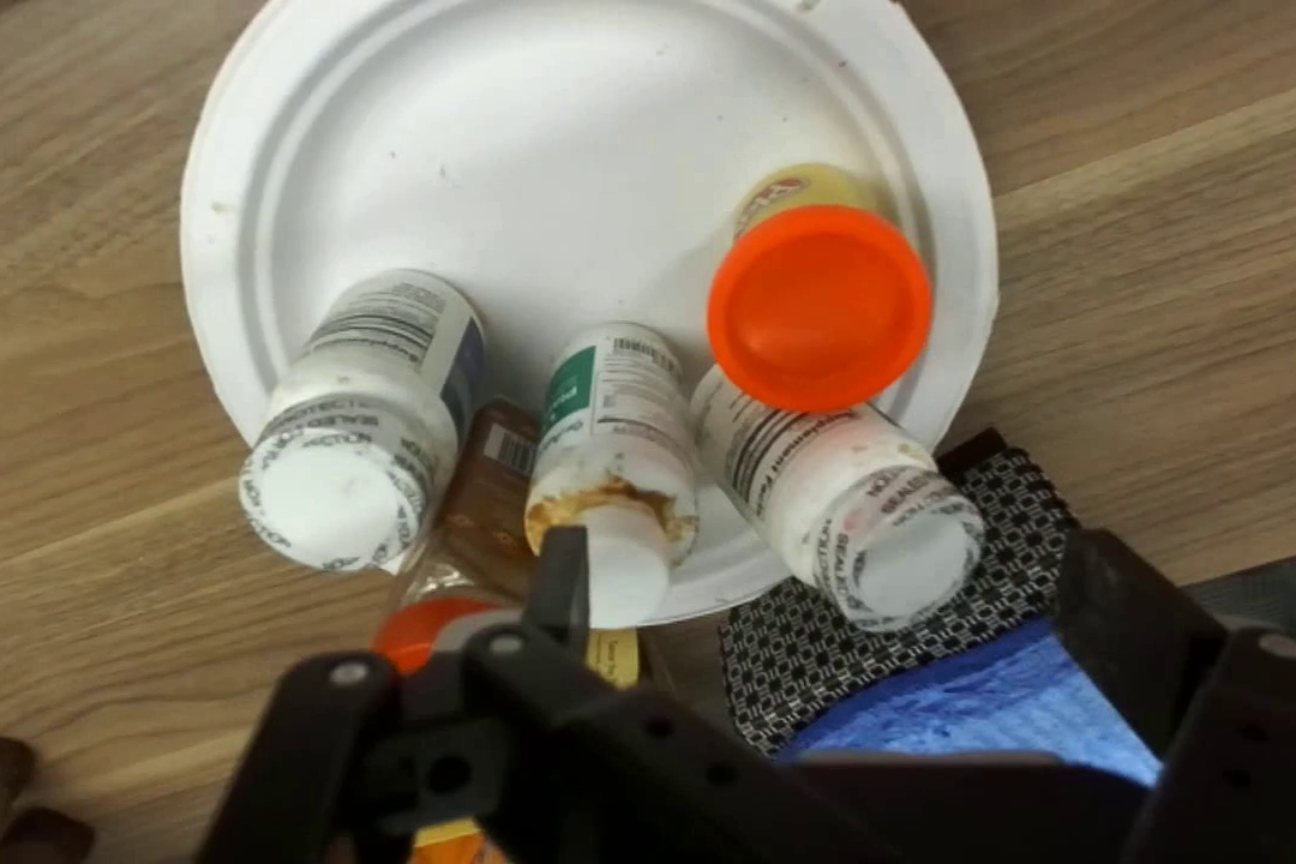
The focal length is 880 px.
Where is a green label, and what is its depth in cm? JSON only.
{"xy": [568, 397], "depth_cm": 22.8}
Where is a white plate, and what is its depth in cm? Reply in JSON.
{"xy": [515, 145], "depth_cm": 23.4}
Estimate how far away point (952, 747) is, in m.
0.24
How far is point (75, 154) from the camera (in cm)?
23.5
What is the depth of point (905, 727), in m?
0.24
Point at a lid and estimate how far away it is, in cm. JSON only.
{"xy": [819, 292], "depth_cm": 20.3}
